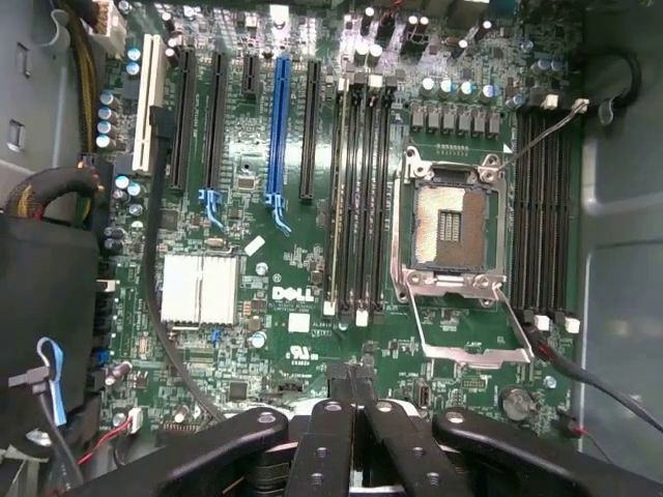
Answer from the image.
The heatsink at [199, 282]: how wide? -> approximately 4.5 cm
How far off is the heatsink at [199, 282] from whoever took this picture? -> approximately 25.4 cm
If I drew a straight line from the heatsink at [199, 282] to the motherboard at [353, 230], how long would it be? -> approximately 10.3 cm
